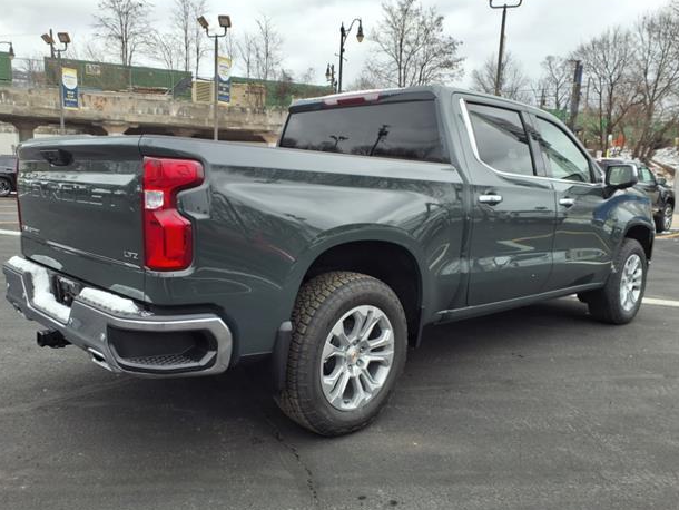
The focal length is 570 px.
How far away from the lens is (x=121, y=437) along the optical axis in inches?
116

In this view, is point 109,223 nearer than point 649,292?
Yes

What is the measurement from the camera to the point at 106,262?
2.52 meters

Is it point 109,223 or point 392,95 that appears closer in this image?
point 109,223

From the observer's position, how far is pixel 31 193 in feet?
10.3

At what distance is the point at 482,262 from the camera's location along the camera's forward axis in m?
3.59

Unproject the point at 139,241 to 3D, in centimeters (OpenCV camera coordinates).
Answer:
(-82, -6, 232)

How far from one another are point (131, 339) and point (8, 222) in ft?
38.0

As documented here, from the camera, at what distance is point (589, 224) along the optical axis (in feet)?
14.8

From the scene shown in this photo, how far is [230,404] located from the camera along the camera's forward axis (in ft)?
11.0

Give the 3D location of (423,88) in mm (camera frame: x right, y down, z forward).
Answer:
(527, -1045, 3564)

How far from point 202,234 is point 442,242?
154cm

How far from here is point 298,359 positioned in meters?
2.64

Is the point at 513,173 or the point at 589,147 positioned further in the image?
the point at 589,147

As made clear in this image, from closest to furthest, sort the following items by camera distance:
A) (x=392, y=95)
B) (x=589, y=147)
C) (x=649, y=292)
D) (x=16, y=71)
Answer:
(x=392, y=95) < (x=649, y=292) < (x=16, y=71) < (x=589, y=147)

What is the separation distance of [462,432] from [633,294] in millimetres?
3157

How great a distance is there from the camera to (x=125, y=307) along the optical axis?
2315mm

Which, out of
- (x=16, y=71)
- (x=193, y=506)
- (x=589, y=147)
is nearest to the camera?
(x=193, y=506)

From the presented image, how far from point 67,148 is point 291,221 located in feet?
3.83

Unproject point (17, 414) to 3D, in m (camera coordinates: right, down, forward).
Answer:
(-1.83, 0.91, 3.20)

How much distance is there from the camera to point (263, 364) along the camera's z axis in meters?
2.70

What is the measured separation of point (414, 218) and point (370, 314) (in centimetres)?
59

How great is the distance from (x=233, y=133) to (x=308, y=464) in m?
37.8
